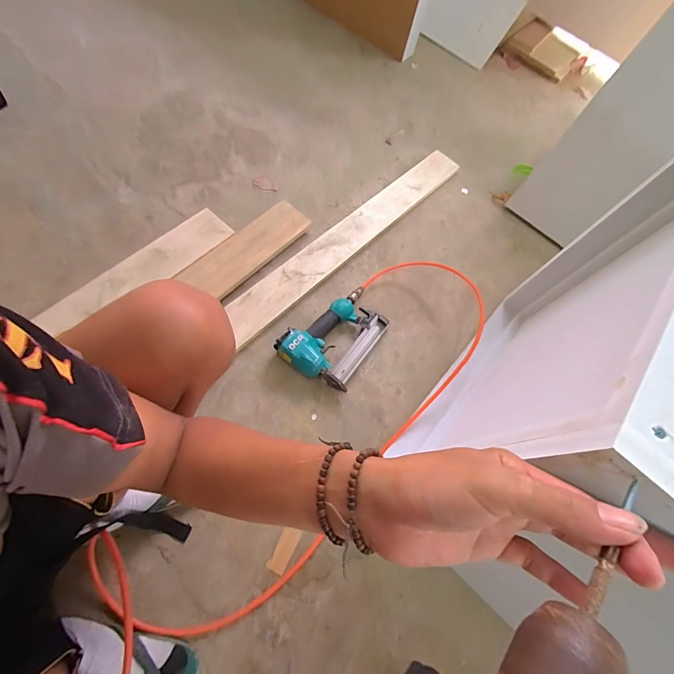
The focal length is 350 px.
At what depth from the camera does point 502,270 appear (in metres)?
1.035

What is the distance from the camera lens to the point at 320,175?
1.118 meters

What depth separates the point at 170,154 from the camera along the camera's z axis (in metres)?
1.035

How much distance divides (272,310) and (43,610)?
1.910 feet

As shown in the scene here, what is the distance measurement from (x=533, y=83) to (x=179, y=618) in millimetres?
2200

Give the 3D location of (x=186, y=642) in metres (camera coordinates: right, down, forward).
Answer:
(-0.236, 0.480, 0.552)

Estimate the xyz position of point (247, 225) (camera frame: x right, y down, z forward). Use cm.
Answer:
(-23.2, -28.7, 90.8)

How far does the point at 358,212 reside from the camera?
1005 mm

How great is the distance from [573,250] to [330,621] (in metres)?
0.844

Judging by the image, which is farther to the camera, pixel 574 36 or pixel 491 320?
pixel 574 36

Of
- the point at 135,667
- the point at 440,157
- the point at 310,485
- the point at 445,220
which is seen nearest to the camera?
the point at 310,485

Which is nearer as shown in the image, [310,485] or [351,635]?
[310,485]

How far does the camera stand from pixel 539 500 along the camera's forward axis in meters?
0.168

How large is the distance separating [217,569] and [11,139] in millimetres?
1267

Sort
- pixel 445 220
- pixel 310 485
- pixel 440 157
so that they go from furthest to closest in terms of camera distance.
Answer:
pixel 440 157 → pixel 445 220 → pixel 310 485

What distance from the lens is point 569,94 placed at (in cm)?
155.2

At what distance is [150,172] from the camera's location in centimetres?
103.5

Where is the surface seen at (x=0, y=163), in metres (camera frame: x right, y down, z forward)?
(-0.925, -0.476, 0.967)

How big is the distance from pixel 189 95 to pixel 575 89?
1.651 metres

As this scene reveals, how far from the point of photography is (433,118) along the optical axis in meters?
1.325

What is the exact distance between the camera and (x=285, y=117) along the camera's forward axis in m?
1.284

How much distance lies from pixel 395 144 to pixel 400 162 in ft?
0.337
